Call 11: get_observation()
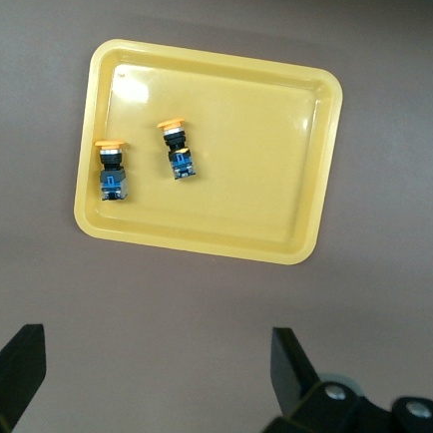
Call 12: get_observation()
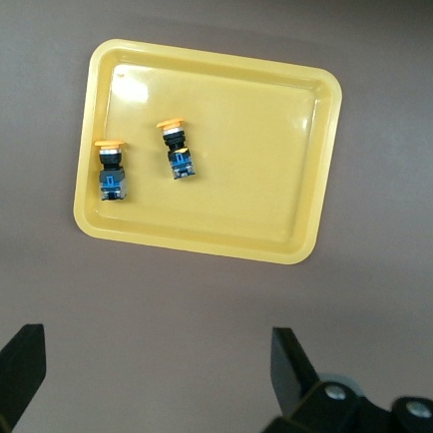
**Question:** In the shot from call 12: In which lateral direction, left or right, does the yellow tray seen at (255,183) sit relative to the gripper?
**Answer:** Right.

